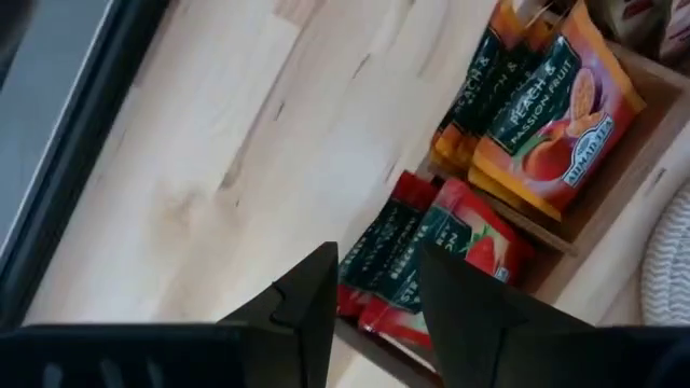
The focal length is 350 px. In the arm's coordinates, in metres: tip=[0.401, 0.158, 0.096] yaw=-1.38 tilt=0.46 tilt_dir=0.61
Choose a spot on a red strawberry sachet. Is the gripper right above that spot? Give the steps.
Red strawberry sachet: at (382, 243)
Where the gripper would land: (388, 250)
Error right in the image ≈ -0.002 m
Error up in the image ≈ 0.004 m
Image right, in the arm's axes = (cos(yaw), sin(yaw)) = (cos(-1.38), sin(-1.38)) = (0.190, -0.982)
Image up, in the arm's axes = (-sin(yaw), cos(yaw)) = (0.982, 0.190)
Move = error right · image right + error up · image up = -0.002 · (0.190, -0.982) + 0.004 · (0.982, 0.190) = (0.004, 0.003) m
Goal = tip + move = (0.401, 0.158) + (0.004, 0.003) = (0.405, 0.161) m
Length of the move = √(0.004² + 0.003²) = 0.005 m
Lined up (within 0.02 m)? 0.005 < 0.02, so yes
